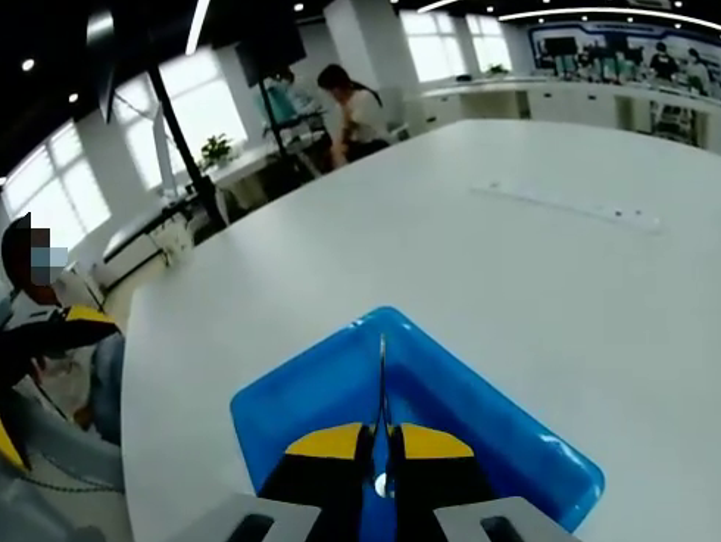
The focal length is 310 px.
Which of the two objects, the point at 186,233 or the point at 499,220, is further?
the point at 186,233

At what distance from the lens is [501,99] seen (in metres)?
2.732

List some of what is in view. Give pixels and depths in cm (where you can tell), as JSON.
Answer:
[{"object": "tweezers", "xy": [381, 382]}, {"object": "blue container", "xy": [492, 427], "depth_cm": 13.1}]

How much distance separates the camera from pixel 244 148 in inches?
146.67

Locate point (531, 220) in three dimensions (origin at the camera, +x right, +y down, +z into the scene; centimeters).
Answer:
(20.6, -6.2, 33.2)

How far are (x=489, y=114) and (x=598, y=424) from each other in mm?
3335

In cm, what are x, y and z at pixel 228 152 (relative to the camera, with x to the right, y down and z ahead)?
(-128.5, -114.2, 267.3)

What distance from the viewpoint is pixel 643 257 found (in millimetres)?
216

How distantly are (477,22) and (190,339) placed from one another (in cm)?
685.3

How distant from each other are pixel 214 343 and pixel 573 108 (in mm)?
2578

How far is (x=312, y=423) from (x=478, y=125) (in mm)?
979

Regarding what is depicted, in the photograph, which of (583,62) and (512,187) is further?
(583,62)

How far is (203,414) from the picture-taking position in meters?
0.232

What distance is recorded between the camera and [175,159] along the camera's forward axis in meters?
3.162

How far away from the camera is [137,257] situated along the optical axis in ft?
10.902

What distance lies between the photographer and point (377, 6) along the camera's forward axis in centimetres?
283.3

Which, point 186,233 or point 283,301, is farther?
point 186,233

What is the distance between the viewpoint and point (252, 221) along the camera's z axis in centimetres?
65.1
